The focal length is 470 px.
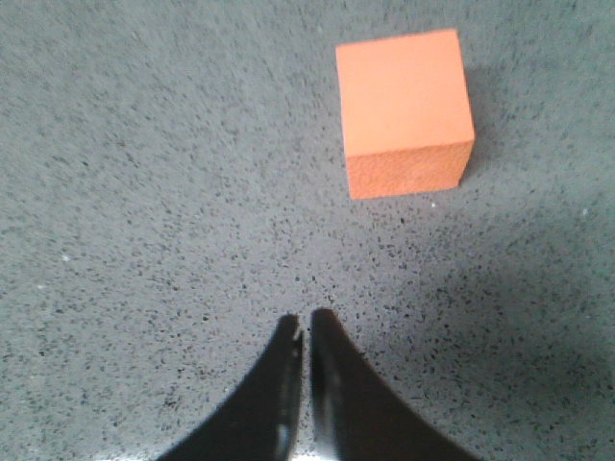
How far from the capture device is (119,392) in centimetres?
25.8

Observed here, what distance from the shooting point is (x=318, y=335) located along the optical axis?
0.100 m

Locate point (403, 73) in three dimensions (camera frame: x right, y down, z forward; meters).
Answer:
(0.047, -0.069, 0.226)

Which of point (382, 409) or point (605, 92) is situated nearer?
point (382, 409)

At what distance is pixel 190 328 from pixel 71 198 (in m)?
0.118

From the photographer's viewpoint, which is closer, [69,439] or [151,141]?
[69,439]

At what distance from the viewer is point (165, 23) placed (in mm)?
334

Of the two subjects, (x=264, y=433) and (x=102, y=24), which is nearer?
(x=264, y=433)

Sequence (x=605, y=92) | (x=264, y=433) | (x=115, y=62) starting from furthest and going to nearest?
(x=115, y=62) → (x=605, y=92) → (x=264, y=433)

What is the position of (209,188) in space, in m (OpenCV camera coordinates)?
(-0.057, -0.019, 0.288)

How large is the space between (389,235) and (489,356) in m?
0.079

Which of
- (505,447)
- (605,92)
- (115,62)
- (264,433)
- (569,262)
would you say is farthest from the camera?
(115,62)

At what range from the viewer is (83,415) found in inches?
10.14

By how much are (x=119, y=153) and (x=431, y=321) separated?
216 mm

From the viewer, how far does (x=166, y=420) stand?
0.250 metres

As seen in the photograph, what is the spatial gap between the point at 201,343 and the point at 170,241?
0.207 ft

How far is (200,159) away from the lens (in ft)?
0.970

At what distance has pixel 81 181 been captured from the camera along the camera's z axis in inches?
11.94

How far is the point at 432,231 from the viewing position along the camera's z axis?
0.854 ft

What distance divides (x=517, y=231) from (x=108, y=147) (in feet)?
0.828

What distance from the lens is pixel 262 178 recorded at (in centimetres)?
28.5

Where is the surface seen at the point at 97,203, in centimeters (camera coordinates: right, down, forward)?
(-12.9, -1.0, 29.7)

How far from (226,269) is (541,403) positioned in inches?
6.84
